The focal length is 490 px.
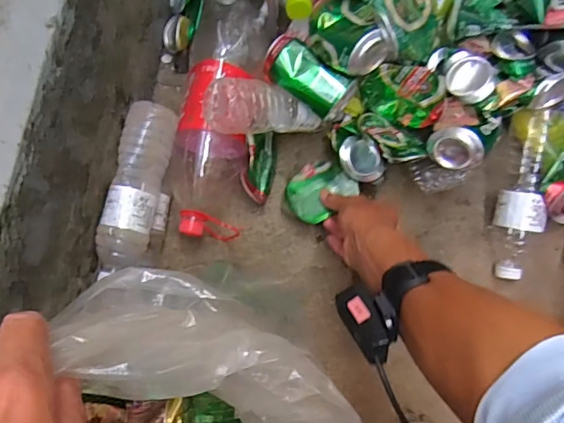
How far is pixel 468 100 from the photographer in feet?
1.996

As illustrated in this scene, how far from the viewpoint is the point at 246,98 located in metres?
0.554

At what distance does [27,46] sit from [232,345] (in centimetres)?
27.8

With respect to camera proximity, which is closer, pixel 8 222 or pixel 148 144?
pixel 8 222

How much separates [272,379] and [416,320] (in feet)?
0.496

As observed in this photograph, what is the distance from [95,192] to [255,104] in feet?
0.685

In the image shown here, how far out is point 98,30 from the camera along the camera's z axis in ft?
1.535

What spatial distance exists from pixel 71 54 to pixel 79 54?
1.7 centimetres

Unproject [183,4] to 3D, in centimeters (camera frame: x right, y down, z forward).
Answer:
(-13.6, -28.7, 66.9)

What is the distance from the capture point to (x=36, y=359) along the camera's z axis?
20.9cm

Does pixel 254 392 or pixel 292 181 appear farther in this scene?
pixel 292 181

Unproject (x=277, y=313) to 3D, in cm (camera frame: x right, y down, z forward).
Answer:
(-0.6, 11.7, 56.0)

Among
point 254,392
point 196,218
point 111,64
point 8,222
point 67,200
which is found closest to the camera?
point 254,392

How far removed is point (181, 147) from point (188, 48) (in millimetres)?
173

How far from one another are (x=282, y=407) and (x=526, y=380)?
0.153 m

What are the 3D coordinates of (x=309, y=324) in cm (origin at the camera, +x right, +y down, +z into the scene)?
(3.6, 15.2, 66.1)

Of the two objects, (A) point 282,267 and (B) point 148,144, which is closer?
(B) point 148,144

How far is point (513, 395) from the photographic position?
1.003ft

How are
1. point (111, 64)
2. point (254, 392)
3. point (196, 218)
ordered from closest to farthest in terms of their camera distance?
point (254, 392) < point (111, 64) < point (196, 218)

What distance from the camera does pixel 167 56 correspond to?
2.359ft

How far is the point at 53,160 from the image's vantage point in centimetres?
41.8

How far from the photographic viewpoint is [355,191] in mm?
652

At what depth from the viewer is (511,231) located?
2.208 feet
